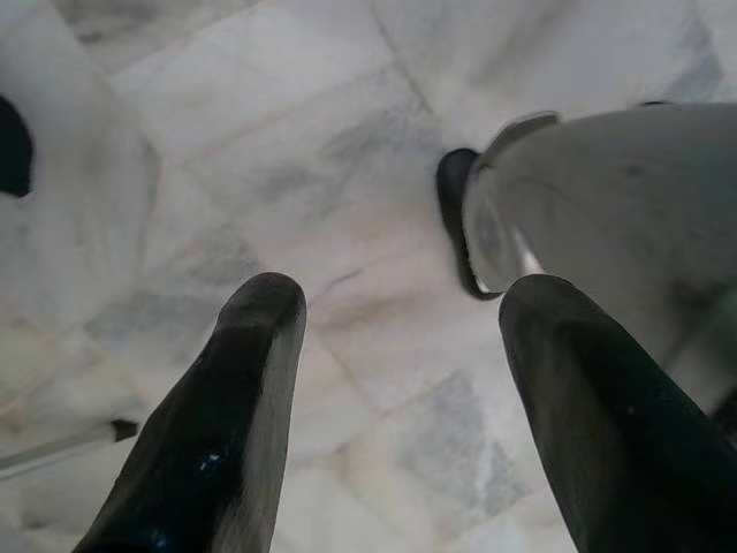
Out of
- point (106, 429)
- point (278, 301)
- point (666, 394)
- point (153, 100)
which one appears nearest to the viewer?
point (666, 394)

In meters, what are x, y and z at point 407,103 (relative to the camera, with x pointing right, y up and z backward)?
(0.040, 0.210, -0.543)

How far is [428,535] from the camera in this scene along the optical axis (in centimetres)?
69.8

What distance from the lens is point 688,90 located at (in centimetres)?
54.3

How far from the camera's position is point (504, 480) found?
2.199 ft

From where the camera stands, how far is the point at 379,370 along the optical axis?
0.626 metres

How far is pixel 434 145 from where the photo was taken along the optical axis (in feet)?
1.821

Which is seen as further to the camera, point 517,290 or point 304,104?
point 304,104

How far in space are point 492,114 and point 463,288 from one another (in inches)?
8.45

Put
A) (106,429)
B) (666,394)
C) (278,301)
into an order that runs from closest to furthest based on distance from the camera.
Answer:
(666,394)
(278,301)
(106,429)

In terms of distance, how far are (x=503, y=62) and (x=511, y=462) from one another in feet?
1.740

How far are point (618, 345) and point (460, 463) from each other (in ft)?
2.132

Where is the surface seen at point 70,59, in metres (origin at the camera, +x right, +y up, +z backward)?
(-0.351, 0.258, -0.529)

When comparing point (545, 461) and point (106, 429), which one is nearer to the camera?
point (545, 461)

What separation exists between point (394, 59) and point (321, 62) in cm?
8.4

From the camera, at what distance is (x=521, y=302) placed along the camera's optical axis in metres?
0.093

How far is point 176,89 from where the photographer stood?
0.538 metres

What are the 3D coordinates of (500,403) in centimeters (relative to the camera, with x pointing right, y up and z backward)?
(17.6, -16.9, -63.8)

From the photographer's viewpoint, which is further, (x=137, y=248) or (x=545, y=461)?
(x=137, y=248)

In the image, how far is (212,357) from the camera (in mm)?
68

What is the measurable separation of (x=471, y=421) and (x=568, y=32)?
0.500 metres

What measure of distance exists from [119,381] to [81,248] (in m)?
0.188

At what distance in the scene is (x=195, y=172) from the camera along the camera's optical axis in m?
0.562
